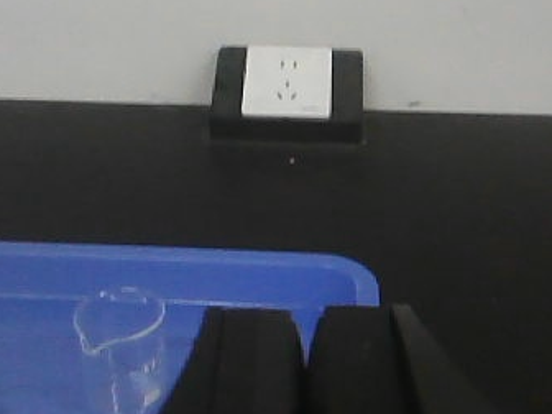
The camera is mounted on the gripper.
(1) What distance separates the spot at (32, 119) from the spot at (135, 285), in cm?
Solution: My estimate is 35.3 cm.
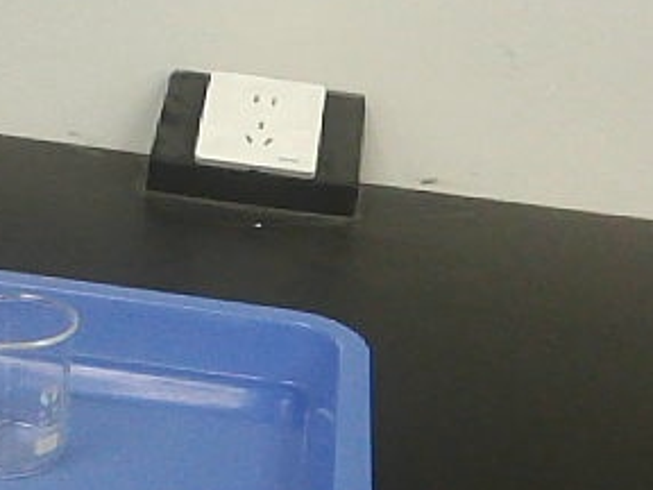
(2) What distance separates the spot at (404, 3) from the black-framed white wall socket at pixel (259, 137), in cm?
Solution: My estimate is 14.7 cm.
